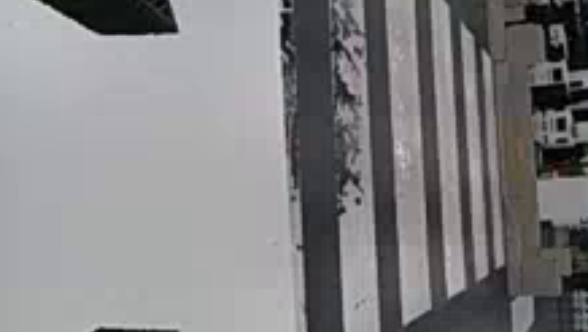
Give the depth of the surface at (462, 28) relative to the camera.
approx. 4.99 m

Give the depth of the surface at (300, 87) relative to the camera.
approx. 2.31 m

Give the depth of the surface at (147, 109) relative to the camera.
approx. 0.47 m

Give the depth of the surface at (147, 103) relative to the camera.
approx. 0.47 m

